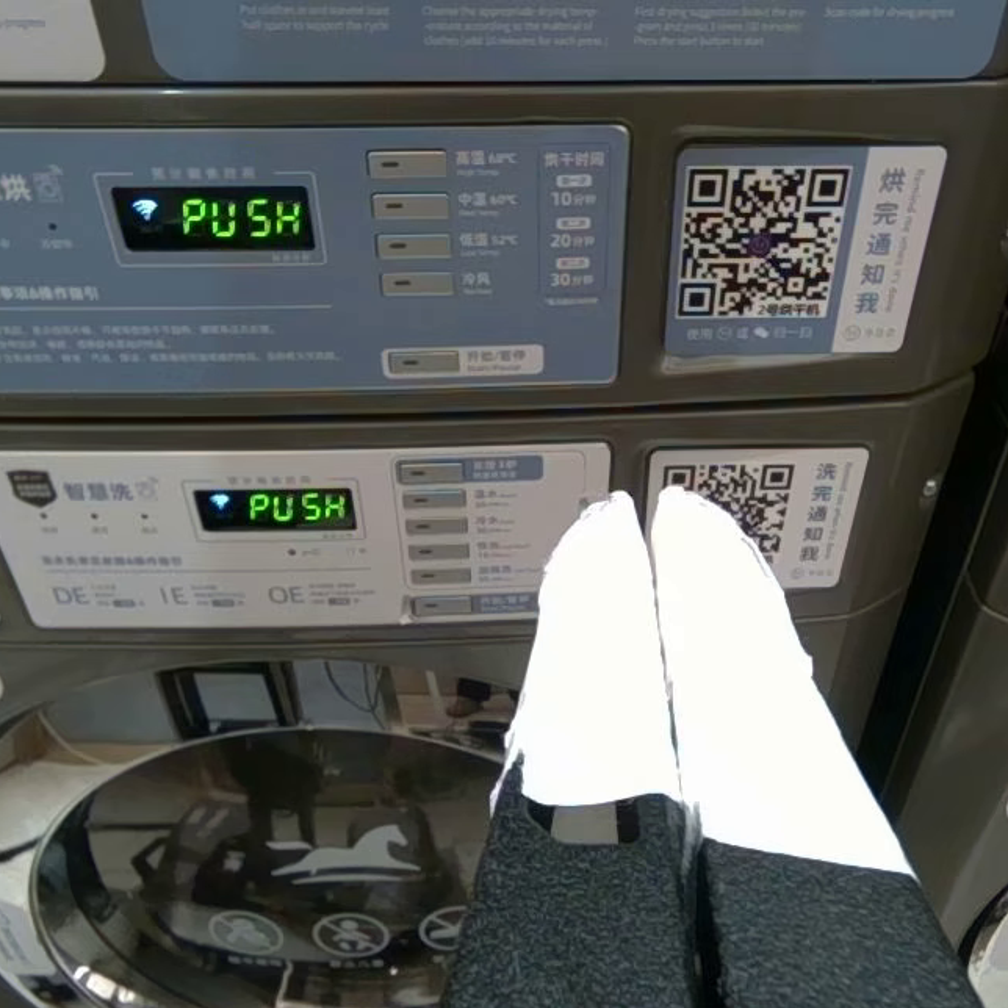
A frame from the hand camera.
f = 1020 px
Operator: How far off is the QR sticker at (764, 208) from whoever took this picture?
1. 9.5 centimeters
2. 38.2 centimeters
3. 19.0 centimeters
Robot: 2
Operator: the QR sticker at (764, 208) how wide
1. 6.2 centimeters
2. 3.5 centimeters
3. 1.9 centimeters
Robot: 1
